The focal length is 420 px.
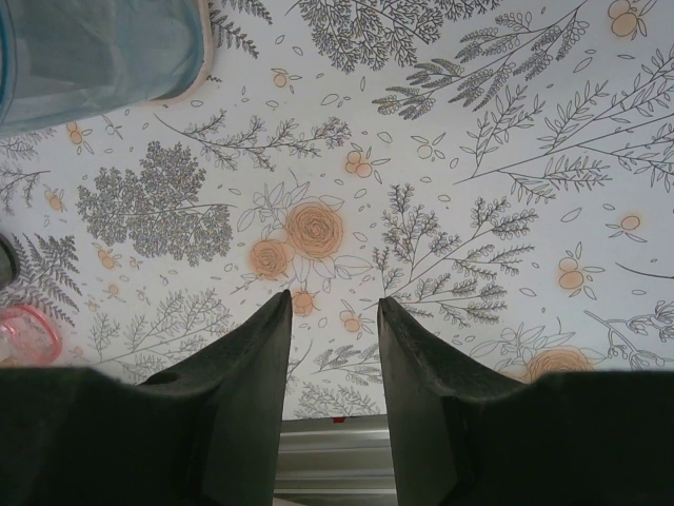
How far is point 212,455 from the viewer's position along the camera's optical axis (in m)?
0.061

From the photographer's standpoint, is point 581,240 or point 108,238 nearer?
point 581,240

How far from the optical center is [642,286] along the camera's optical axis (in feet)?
0.753

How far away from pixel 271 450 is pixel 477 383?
0.204 ft

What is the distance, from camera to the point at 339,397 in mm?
314

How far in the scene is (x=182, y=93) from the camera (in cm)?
25.0

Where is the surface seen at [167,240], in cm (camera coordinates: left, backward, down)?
(12.6, -30.5, -0.8)

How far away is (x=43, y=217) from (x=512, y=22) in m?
0.357

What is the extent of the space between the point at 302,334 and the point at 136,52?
202 mm

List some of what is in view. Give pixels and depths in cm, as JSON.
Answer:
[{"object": "table", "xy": [474, 158], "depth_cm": 23.0}]

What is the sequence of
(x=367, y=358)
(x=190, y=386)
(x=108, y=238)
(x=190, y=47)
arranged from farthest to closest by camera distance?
1. (x=108, y=238)
2. (x=367, y=358)
3. (x=190, y=47)
4. (x=190, y=386)

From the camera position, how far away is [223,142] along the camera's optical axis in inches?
10.46

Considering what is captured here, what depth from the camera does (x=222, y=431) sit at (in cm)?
6.3

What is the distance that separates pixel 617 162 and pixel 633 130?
0.017 m

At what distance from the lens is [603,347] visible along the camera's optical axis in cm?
24.7

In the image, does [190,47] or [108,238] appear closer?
[190,47]

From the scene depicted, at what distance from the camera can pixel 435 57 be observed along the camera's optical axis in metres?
0.217

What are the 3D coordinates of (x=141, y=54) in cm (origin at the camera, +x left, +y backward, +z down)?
(9.0, -18.8, -9.0)
